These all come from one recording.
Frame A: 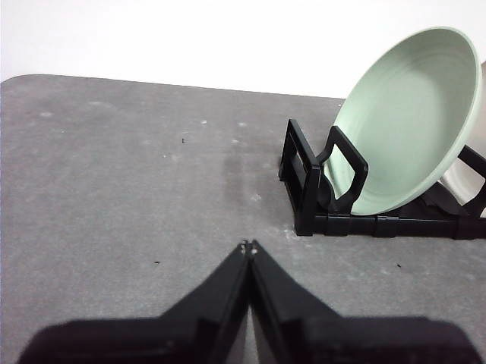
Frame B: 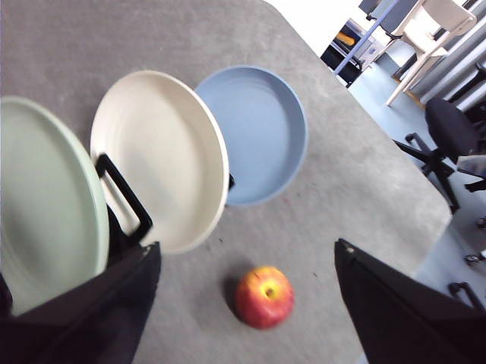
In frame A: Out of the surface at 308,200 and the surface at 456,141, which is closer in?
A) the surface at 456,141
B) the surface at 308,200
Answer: A
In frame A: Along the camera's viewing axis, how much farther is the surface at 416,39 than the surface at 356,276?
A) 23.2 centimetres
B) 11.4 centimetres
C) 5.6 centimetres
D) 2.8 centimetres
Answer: C
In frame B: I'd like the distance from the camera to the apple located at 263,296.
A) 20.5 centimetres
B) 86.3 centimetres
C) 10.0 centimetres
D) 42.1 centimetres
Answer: D
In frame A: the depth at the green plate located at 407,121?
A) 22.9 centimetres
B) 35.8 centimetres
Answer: B
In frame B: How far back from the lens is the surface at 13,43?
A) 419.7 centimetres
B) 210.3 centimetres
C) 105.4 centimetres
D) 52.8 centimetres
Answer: D
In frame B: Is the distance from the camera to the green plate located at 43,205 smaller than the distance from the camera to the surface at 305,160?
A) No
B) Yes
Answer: B
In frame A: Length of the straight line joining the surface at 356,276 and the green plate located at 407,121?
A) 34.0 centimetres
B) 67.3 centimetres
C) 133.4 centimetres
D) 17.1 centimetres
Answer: D
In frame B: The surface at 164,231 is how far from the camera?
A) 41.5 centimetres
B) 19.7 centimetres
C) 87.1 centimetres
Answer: A
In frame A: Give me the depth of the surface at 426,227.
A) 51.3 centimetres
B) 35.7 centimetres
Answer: B
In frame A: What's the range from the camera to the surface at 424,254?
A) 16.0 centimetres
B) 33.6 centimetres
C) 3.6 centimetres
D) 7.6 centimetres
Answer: B
